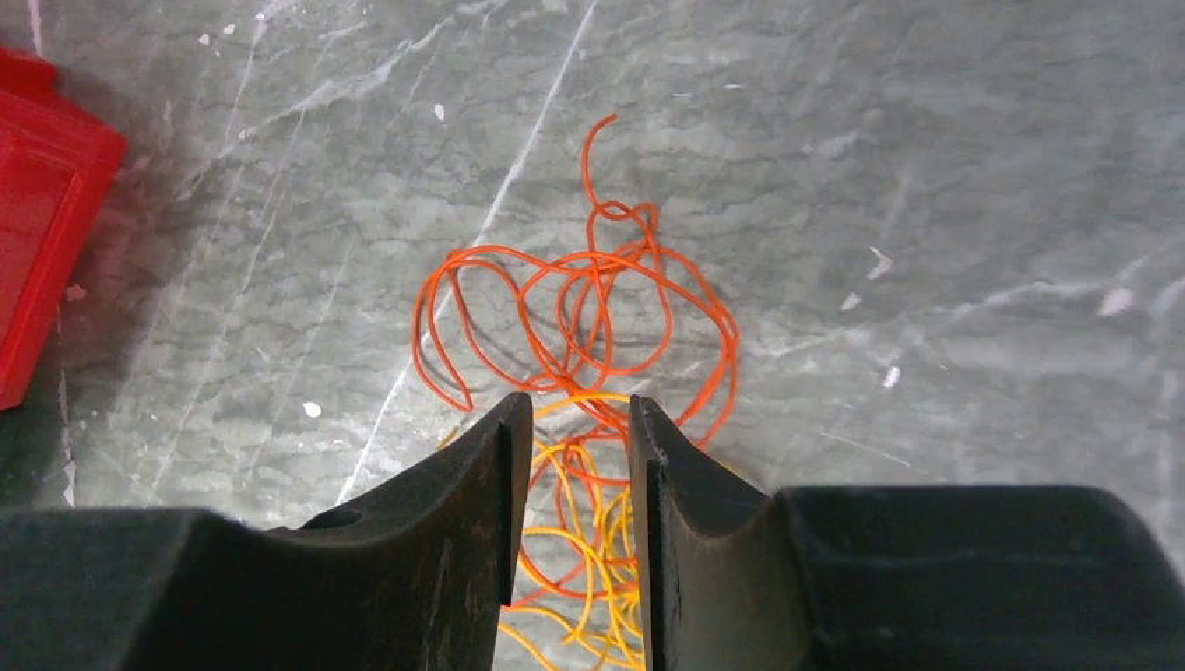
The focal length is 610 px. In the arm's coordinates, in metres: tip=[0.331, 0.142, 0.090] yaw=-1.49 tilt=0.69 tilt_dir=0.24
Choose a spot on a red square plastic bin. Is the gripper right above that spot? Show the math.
Red square plastic bin: pixel (59, 147)
Where the gripper would land: (617, 341)
Gap right in the picture ≈ -0.181 m
Gap up in the picture ≈ 0.070 m
Picture right, in the arm's axes = (cos(yaw), sin(yaw)) = (cos(-1.49), sin(-1.49)) = (0.081, -0.997)
Picture up, in the arm's axes = (-sin(yaw), cos(yaw)) = (0.997, 0.081)
Move = gap right * picture right + gap up * picture up = -0.181 * (0.081, -0.997) + 0.070 * (0.997, 0.081) = (0.055, 0.186) m
Goal = tip + move = (0.331, 0.142) + (0.055, 0.186) = (0.386, 0.328) m
Distance to move = sqrt(0.055^2 + 0.186^2) = 0.194 m
Lined up (within 0.02 m)? 0.194 >= 0.02, so no
